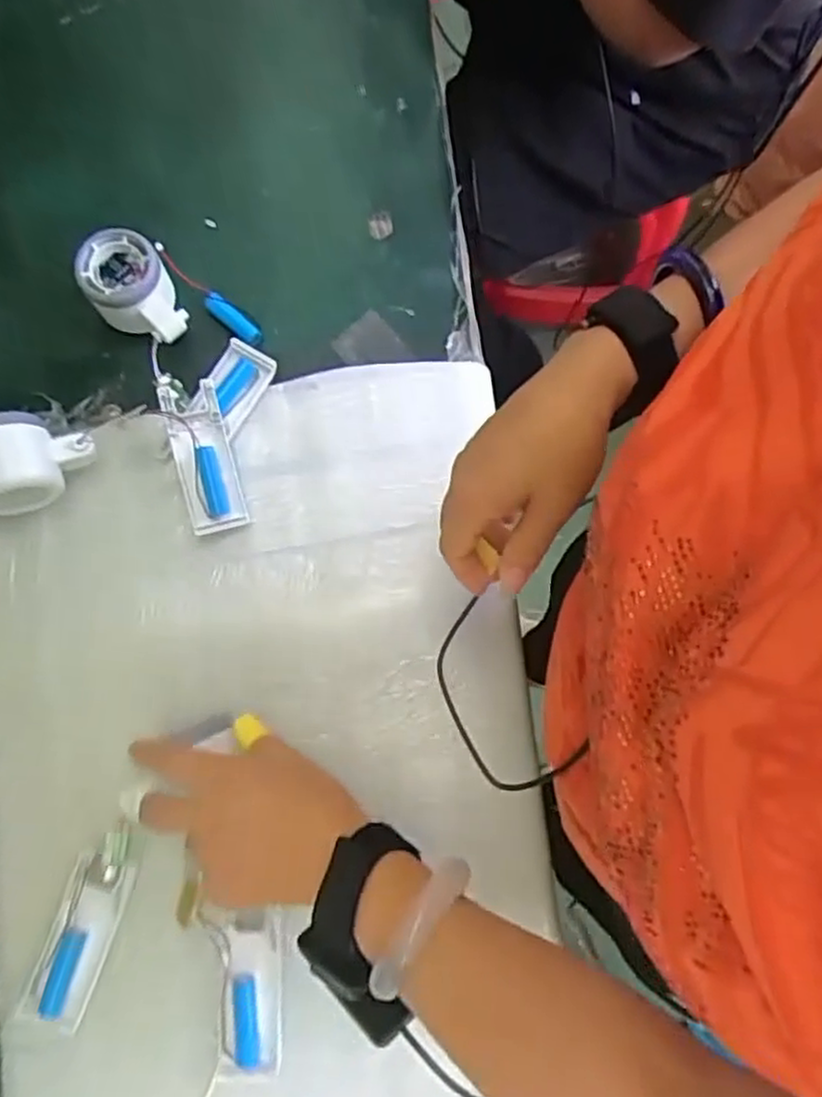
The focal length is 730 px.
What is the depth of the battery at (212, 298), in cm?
55.5
